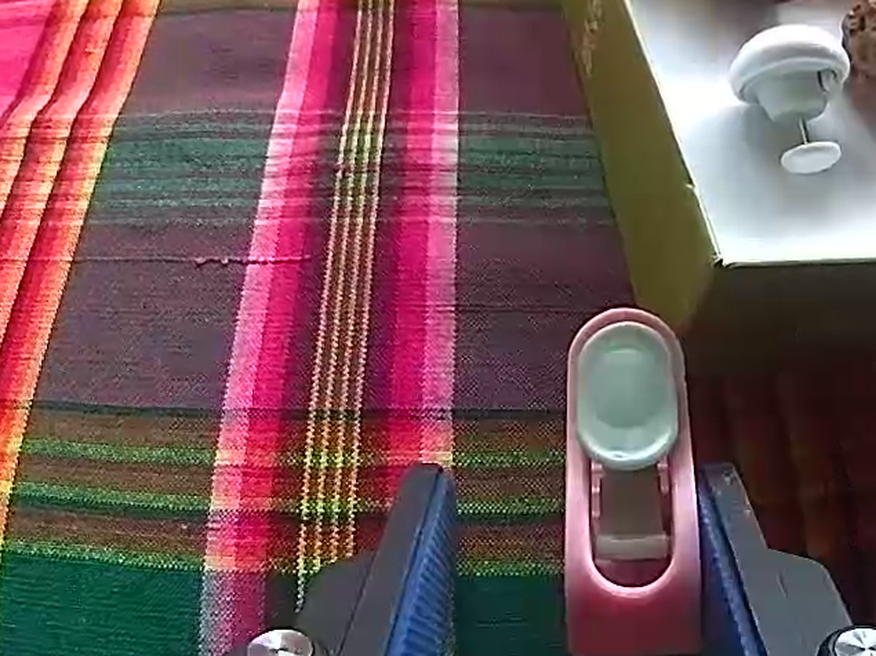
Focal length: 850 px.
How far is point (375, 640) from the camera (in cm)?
8.0
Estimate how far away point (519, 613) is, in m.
0.121
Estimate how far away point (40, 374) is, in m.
0.130
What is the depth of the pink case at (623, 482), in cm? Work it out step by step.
Physical span ≈ 1.7 cm
Edge pixels: (566, 483), (695, 481)
Apparent span = sqrt((695 - 566)^2 + (483 - 481)^2) = 129 px
Distance = focal length * physical span / apparent span = 850 * 1.7 / 129 = 11.2 cm
